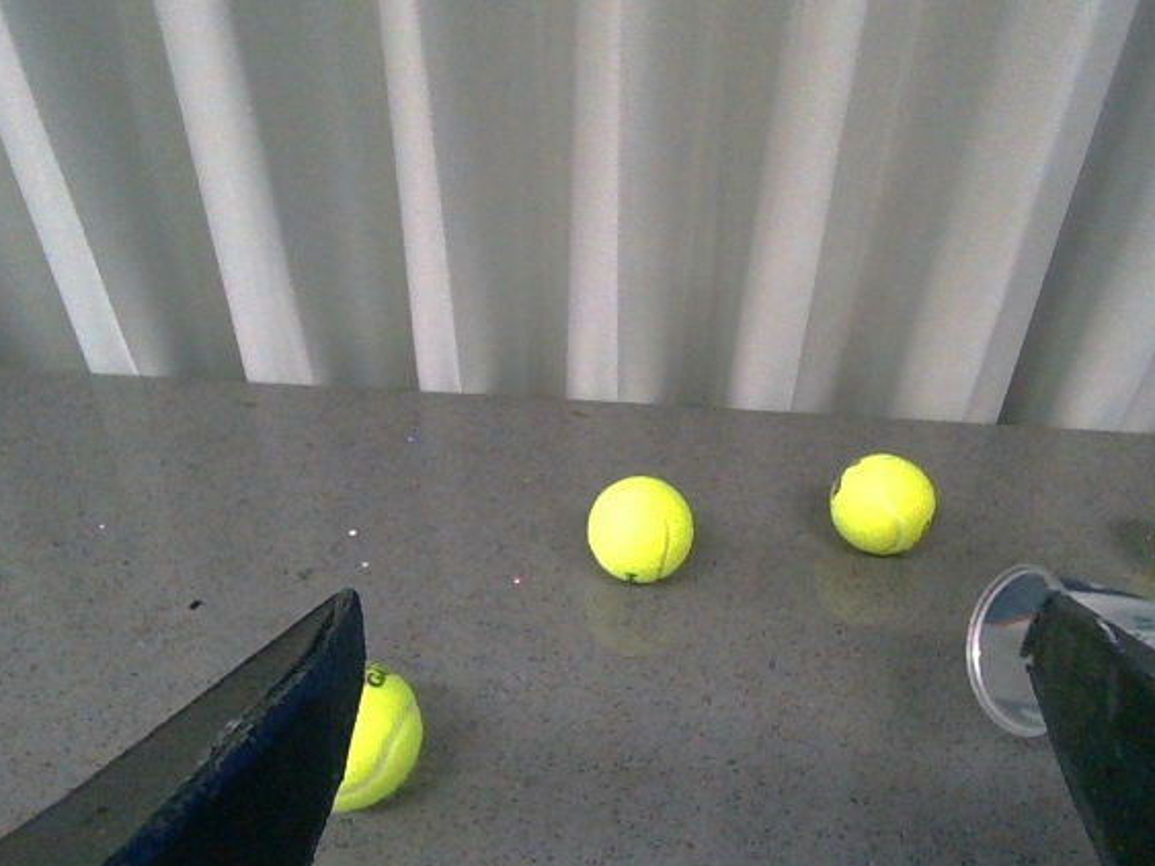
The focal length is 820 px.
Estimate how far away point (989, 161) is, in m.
0.628
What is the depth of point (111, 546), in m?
0.537
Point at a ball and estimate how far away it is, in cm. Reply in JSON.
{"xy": [376, 735], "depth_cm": 36.4}
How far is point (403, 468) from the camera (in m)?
0.633
